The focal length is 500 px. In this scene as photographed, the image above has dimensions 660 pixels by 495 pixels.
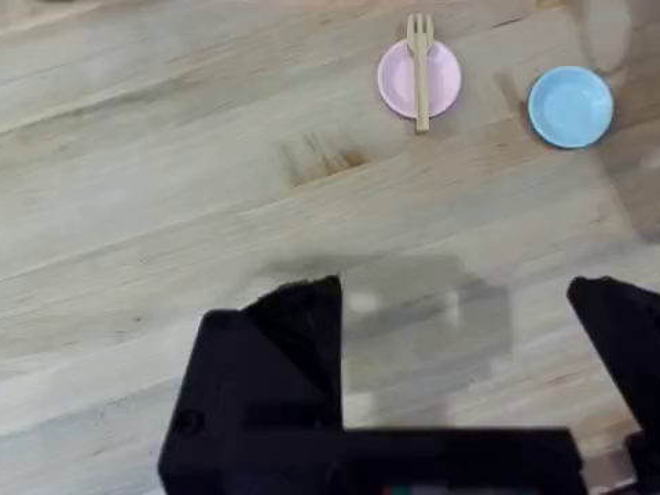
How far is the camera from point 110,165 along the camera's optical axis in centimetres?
48.7

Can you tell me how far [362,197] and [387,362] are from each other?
0.16m

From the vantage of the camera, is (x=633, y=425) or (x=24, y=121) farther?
(x=24, y=121)

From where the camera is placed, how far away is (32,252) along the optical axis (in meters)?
0.48

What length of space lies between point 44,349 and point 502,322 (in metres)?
0.43

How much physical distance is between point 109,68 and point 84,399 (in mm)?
317

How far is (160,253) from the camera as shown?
1.572 ft

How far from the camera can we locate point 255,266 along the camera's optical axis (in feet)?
1.56

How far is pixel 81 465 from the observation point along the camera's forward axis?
46.5 centimetres

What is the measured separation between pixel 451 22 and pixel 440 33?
15 millimetres

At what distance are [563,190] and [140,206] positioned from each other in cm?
40.4

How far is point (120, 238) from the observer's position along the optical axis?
48.1 centimetres

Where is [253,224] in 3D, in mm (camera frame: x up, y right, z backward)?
(22, -72, -479)

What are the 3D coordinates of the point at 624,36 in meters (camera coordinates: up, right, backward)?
(0.207, 0.289, -0.485)

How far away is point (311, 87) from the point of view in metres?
0.49

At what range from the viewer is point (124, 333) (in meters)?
0.47

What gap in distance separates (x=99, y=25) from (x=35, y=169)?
15.4cm

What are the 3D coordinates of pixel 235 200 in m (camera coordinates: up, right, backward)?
(0.045, -0.090, -0.481)

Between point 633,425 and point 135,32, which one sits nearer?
point 633,425

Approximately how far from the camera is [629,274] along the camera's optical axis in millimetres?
468
